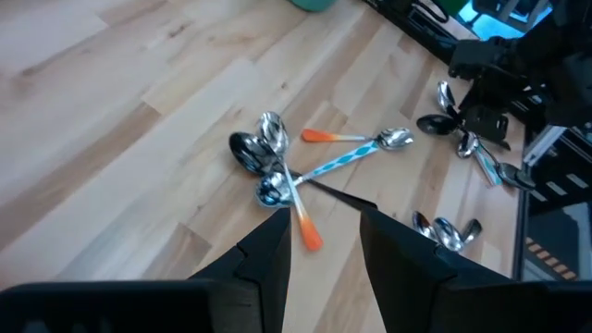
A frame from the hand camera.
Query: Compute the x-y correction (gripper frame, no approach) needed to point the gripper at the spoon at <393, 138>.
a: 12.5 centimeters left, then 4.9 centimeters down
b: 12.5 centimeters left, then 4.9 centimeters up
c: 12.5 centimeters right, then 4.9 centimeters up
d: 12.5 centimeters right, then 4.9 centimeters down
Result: d: 12.5 centimeters right, then 4.9 centimeters down
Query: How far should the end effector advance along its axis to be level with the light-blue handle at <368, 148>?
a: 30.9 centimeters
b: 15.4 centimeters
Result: a: 30.9 centimeters
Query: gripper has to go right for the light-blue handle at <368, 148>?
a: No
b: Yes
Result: b: Yes
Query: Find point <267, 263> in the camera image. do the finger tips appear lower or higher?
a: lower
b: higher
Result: b: higher
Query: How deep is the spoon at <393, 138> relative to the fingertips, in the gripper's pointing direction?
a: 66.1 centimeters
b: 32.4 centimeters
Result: b: 32.4 centimeters
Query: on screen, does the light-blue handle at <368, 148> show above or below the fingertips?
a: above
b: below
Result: a: above
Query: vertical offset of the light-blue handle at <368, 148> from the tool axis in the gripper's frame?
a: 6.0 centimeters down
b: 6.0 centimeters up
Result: a: 6.0 centimeters down
